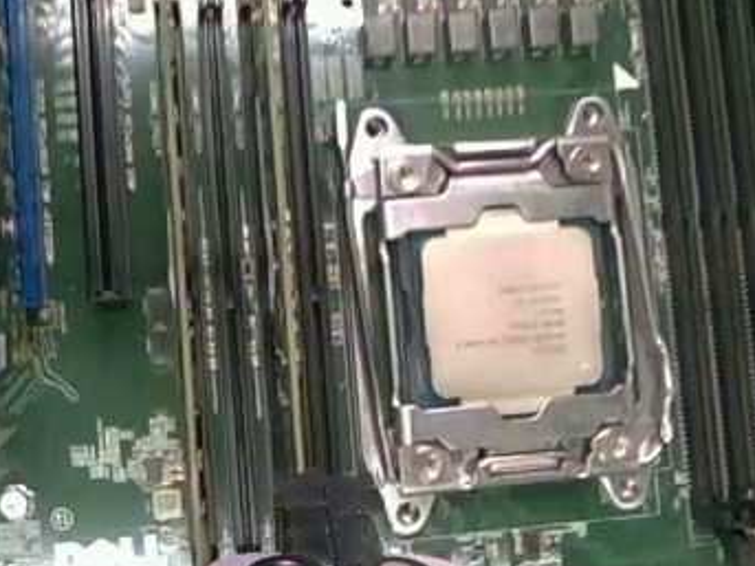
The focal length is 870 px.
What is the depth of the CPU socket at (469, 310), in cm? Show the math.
Physical size ≈ 7.6 cm
Endpoints: (349, 322), (653, 293)
Apparent size = √((653 − 349)² + (322 − 293)²) = 305 px
Distance from the camera = focal length × physical size ÷ apparent size = 870 × 7.6 ÷ 305 = 21.7 cm
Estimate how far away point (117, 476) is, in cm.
20.6
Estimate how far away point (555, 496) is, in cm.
21.3
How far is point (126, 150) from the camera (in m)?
0.212
